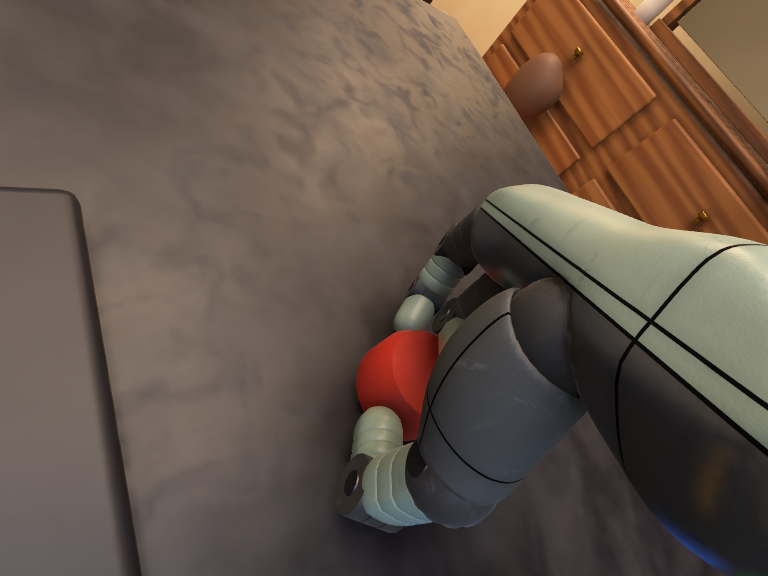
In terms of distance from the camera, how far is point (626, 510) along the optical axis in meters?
0.26

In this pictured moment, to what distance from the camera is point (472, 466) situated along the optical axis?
0.324 ft

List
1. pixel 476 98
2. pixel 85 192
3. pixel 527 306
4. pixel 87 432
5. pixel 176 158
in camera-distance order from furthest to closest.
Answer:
pixel 476 98 → pixel 176 158 → pixel 85 192 → pixel 87 432 → pixel 527 306

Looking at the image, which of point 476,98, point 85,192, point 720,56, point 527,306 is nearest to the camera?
point 527,306

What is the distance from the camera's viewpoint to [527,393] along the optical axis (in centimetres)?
8.7

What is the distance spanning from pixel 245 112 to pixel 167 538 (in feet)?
0.74

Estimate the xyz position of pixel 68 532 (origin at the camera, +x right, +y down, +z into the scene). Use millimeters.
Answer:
(-86, 67, 108)

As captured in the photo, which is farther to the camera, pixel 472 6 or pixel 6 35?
pixel 472 6

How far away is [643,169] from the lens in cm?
117.0

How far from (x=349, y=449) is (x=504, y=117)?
1.489ft

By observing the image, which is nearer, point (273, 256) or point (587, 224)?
point (587, 224)

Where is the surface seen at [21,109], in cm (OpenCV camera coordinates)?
(-15.7, -7.7, 17.2)

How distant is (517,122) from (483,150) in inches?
5.44

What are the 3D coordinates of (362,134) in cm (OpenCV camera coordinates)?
(-1.7, -11.8, 30.4)

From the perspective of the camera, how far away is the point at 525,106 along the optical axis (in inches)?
50.73

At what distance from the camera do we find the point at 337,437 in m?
0.18

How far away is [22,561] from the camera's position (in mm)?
101

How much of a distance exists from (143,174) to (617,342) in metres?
0.21

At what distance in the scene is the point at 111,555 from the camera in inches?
4.35

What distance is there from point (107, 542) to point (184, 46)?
10.35 inches

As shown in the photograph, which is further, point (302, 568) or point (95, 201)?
point (95, 201)

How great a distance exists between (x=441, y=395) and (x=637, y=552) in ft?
0.80

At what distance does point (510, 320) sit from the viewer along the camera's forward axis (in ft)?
0.30
